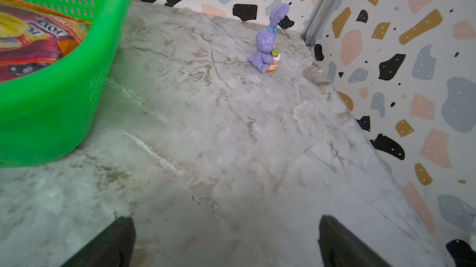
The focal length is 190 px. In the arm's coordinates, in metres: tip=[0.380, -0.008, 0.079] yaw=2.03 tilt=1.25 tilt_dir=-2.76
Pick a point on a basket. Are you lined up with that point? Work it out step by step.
Basket: at (20, 104)
Spot straight below the gripper: (209, 256)
Error right in the picture ≈ -0.094 m
Error up in the picture ≈ 0.028 m
Picture right, in the arm's axes = (cos(yaw), sin(yaw)) = (cos(2.03), sin(2.03)) = (-0.443, 0.896)
Picture up, in the arm's axes = (-sin(yaw), cos(yaw)) = (-0.896, -0.443)
Move = error right × picture right + error up × picture up = -0.094 × (-0.443, 0.896) + 0.028 × (-0.896, -0.443) = (0.017, -0.097) m
New position = tip + move = (0.380, -0.008) + (0.017, -0.097) = (0.397, -0.105) m
Distance to move = √(0.017² + (-0.097)²) = 0.098 m
Lined up (within 0.02 m)? 0.098 ≥ 0.02, so no
